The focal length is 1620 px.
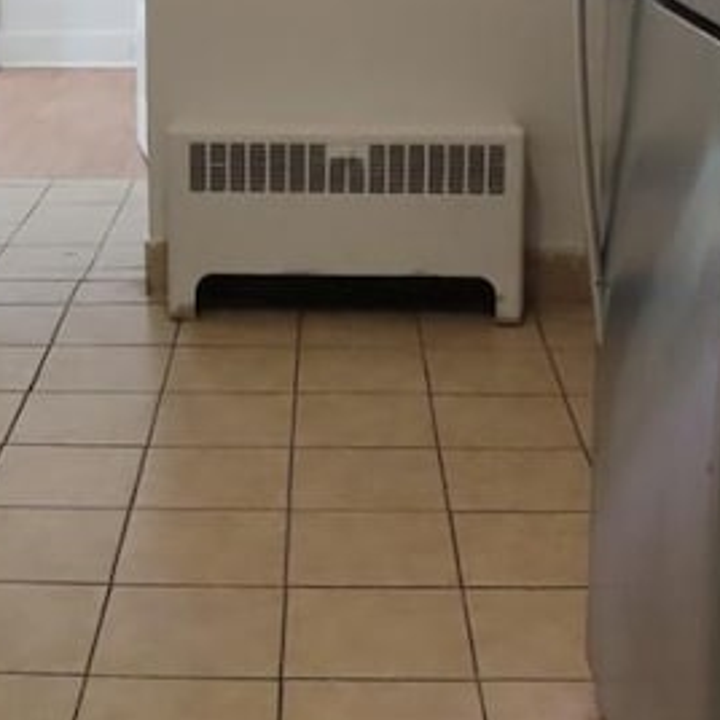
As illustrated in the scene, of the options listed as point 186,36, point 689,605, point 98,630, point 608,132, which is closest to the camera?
point 689,605

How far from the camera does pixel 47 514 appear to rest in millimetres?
3238

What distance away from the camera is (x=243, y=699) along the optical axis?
260cm

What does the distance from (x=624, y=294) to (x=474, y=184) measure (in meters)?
2.19

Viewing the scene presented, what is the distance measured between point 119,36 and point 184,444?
5.37m

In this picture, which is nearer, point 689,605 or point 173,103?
point 689,605

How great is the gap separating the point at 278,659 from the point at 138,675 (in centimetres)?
23

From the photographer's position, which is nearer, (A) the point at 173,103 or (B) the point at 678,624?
(B) the point at 678,624

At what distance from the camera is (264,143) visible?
14.3 ft

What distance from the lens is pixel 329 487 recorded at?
3383mm

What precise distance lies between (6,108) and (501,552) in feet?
16.2

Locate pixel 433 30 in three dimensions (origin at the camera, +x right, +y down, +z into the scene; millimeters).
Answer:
(205, -904, 4396)

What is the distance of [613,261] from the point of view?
7.49 feet

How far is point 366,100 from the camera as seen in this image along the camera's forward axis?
4.45 metres

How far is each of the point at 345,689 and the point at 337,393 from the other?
1360mm

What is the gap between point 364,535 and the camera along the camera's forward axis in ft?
10.4

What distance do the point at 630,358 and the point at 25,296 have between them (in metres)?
2.76

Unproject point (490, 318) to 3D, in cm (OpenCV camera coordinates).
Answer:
(36, -12, 448)

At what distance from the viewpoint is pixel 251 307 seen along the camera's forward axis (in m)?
4.55

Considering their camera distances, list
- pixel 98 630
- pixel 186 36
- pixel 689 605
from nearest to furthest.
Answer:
1. pixel 689 605
2. pixel 98 630
3. pixel 186 36

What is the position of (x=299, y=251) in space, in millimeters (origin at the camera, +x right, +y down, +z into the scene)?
(-165, -297, 4412)

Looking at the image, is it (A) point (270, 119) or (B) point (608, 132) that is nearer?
(B) point (608, 132)

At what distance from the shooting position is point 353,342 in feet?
14.1
